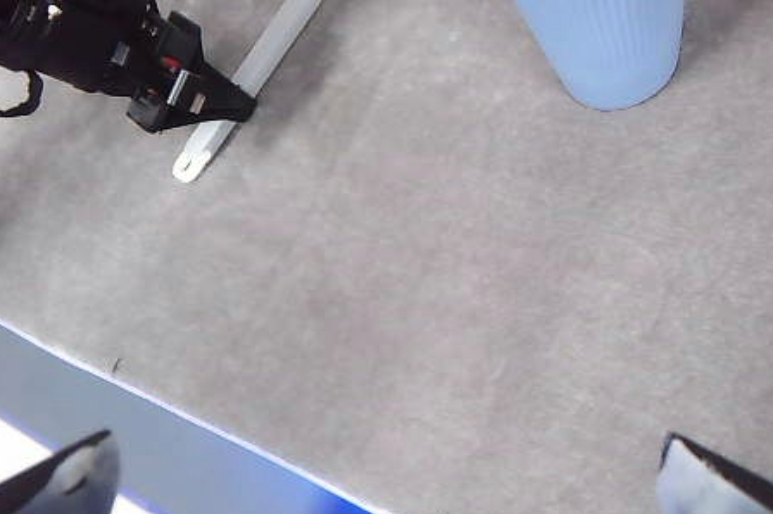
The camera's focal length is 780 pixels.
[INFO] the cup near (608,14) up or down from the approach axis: up
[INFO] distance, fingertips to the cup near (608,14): 9 in
